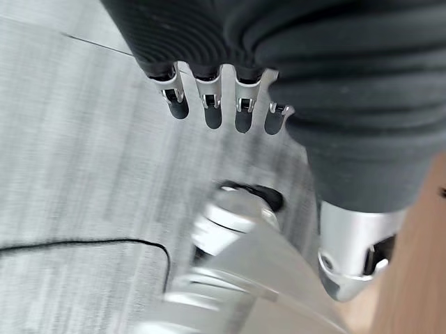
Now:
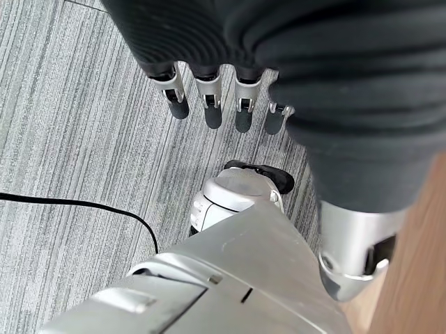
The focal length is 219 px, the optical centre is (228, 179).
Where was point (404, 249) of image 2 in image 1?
hidden
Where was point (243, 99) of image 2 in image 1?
on the gripper
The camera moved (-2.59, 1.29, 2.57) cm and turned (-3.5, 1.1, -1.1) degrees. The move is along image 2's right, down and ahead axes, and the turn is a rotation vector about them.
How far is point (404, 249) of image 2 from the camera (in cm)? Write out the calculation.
In image 1: hidden, so can't triangulate
Depth ≈ 54.6 cm
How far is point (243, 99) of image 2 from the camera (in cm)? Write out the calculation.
In image 1: it moves with the camera, so can't triangulate
Depth ≈ 17.0 cm
